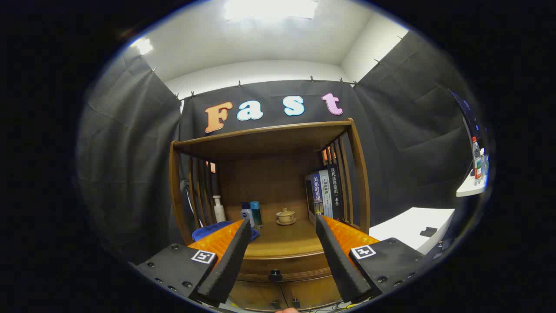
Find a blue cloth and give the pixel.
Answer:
(210, 230)

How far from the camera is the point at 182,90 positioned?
52.90 inches

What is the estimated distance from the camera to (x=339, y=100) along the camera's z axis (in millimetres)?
1297

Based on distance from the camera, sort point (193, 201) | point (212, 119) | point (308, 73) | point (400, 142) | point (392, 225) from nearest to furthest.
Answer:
point (193, 201) → point (392, 225) → point (400, 142) → point (212, 119) → point (308, 73)

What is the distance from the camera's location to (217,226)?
0.426m

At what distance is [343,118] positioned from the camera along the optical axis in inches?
48.57

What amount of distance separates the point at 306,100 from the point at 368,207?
128.6 centimetres

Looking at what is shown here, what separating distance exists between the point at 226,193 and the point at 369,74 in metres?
1.968

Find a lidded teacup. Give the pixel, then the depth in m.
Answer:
(286, 216), 0.576 m

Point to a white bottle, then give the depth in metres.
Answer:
[219, 208], 0.564 metres

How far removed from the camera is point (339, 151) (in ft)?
1.674

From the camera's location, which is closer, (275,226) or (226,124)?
(275,226)

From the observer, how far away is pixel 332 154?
570 millimetres

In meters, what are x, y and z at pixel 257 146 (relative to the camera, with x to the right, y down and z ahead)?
(-0.088, -0.066, 0.508)

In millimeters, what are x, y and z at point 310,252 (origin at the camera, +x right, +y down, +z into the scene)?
(80, 288, 314)

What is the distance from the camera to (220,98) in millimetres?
1268

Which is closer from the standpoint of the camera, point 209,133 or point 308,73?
point 209,133

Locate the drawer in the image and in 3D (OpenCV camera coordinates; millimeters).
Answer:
(282, 267), at (2, 337, 290)

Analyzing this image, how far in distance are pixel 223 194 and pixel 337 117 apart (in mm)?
1227

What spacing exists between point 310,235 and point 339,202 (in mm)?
182

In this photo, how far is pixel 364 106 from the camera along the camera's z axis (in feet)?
4.163
